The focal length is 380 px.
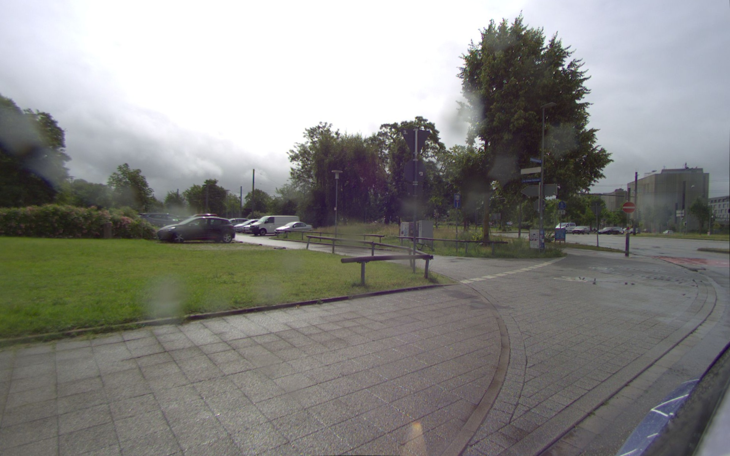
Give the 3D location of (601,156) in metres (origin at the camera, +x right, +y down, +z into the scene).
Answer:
(17.85, -4.77, 27.89)

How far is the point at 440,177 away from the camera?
4477 cm

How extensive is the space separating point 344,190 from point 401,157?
22.2 feet

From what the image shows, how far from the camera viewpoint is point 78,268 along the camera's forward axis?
8118 mm

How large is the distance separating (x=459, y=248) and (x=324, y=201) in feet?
86.3

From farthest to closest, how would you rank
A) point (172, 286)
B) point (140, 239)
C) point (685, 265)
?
point (140, 239), point (685, 265), point (172, 286)

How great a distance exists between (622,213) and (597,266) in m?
9.13

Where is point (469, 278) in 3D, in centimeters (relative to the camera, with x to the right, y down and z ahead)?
(273, 133, 943)

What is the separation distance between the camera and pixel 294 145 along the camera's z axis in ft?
167

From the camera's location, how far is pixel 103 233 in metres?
19.3

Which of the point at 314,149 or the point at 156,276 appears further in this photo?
the point at 314,149

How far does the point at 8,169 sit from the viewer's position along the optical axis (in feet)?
178

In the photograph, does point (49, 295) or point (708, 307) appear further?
point (708, 307)

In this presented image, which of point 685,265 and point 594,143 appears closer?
point 685,265

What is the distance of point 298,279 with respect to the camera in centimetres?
788

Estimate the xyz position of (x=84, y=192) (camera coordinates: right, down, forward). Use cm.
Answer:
(-5247, -564, 7199)

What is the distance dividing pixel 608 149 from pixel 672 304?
25616mm

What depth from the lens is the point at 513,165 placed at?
21.0 m

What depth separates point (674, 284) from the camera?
31.2 ft

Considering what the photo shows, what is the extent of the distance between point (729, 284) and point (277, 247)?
15829 millimetres

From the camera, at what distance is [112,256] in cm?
1126

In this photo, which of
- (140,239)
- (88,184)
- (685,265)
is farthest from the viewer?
(88,184)

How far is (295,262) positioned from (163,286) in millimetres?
4969
